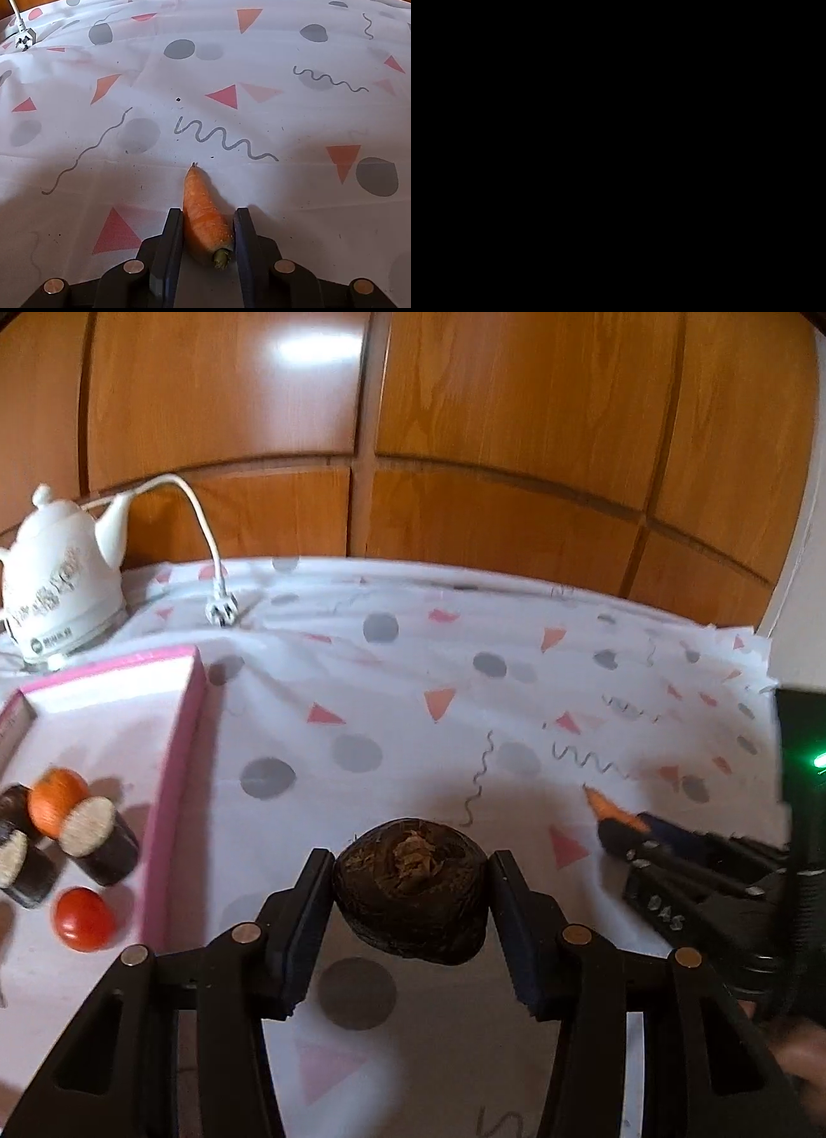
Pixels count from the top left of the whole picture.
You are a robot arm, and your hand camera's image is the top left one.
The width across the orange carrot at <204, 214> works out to 0.018m.
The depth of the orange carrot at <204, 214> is 0.116m.
